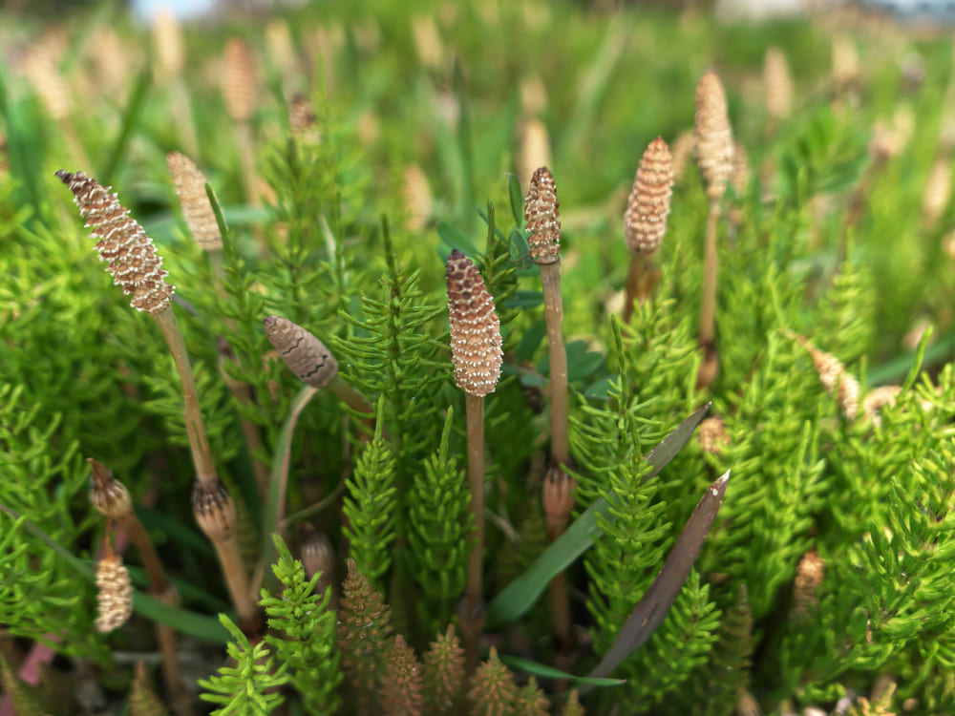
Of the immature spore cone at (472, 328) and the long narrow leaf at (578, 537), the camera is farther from the long narrow leaf.
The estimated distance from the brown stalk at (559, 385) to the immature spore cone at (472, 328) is 1.7 in.
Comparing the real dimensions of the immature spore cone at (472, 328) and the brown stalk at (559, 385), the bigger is the brown stalk.
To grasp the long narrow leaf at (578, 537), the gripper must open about 0.3 in.
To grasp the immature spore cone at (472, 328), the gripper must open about 0.4 in.
